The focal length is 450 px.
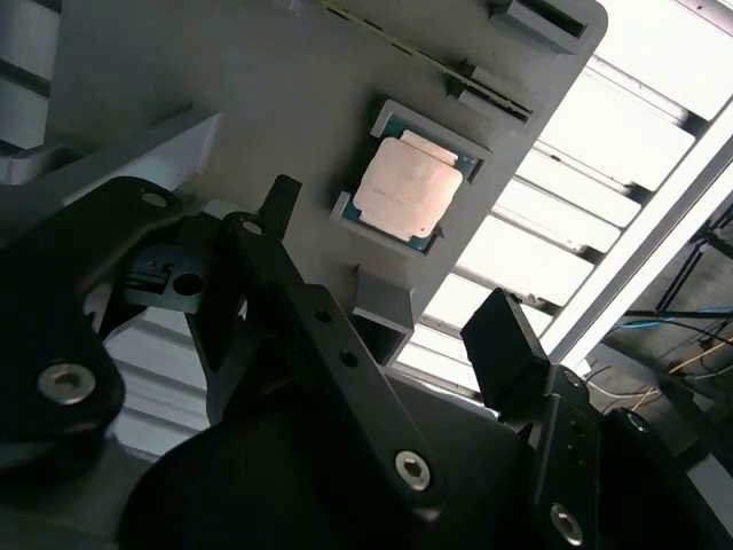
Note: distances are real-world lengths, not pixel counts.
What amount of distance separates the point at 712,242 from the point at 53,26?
1354 mm

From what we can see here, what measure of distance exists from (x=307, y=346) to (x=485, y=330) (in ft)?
0.272

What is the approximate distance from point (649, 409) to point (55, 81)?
169.2cm

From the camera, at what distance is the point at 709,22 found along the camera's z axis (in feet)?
0.661

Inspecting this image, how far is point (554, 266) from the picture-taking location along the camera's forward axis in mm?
260

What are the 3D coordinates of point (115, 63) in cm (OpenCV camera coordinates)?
(-11.5, -9.6, 20.6)

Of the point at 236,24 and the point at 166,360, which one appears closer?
the point at 236,24

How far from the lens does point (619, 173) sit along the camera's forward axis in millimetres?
234

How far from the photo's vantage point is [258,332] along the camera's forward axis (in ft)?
0.304

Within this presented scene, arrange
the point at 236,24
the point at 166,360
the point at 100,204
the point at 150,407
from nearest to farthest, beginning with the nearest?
the point at 100,204, the point at 236,24, the point at 166,360, the point at 150,407

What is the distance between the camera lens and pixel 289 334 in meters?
0.082

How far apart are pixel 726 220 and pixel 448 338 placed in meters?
1.176

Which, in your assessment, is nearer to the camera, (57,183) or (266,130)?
(57,183)

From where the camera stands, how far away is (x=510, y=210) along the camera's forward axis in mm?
244

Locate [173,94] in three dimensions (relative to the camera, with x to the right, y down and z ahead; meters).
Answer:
(-0.090, -0.084, 0.211)

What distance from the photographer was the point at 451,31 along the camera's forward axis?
0.650 ft

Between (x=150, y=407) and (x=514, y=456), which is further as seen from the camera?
(x=150, y=407)

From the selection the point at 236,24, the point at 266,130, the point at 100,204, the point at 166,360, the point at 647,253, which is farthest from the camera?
the point at 166,360

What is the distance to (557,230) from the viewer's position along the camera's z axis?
0.821 feet

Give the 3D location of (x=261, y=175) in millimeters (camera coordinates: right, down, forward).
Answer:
(-52, -49, 229)

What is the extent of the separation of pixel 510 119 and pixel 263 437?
0.566ft

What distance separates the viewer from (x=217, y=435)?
65 mm

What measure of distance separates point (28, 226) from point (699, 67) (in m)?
0.270
